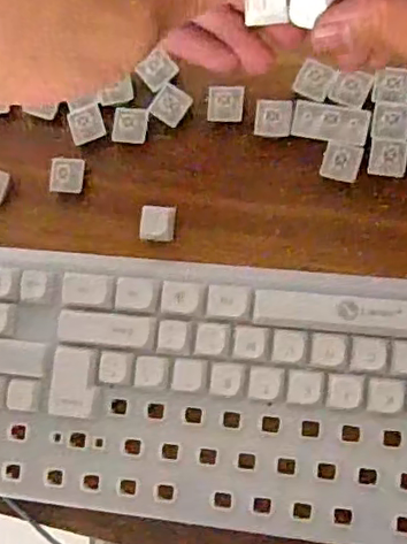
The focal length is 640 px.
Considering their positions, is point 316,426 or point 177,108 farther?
point 177,108

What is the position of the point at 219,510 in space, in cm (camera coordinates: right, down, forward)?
(0.7, 11.5, 29.7)

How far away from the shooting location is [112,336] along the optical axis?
32.1cm

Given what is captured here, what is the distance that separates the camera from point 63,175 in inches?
13.49

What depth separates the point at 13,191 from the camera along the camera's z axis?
0.351 meters

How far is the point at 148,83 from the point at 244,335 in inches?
5.54

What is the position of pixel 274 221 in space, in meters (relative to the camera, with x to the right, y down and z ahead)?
(0.036, -0.024, 0.336)

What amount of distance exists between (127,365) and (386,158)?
162 millimetres

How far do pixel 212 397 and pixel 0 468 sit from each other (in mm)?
116

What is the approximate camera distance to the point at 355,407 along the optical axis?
0.299 meters

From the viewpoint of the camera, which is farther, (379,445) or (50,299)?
(50,299)

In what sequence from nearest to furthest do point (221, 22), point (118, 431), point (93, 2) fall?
point (93, 2)
point (221, 22)
point (118, 431)

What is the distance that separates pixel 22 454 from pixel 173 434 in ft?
0.260

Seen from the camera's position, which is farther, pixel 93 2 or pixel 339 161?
pixel 339 161

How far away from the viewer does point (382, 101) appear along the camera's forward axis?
0.328 m

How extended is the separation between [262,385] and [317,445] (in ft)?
0.126

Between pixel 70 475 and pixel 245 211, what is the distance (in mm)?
162

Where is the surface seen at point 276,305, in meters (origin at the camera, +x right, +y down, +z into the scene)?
(0.035, 0.017, 0.311)

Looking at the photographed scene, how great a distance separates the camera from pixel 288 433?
301 mm

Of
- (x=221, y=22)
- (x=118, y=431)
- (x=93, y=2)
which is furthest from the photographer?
(x=118, y=431)

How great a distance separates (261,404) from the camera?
0.306 m

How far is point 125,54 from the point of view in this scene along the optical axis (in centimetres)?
22.9

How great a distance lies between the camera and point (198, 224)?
1.114 ft
